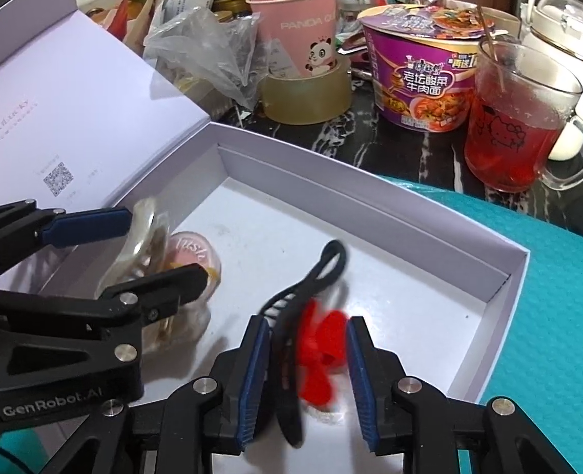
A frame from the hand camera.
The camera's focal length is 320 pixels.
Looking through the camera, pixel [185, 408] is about 2.7 in away.
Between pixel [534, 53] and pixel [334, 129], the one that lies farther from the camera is pixel [334, 129].
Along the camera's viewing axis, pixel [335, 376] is 6.0 in out.
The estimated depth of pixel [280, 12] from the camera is 8.7 in.
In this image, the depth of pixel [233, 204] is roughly 9.3 in.
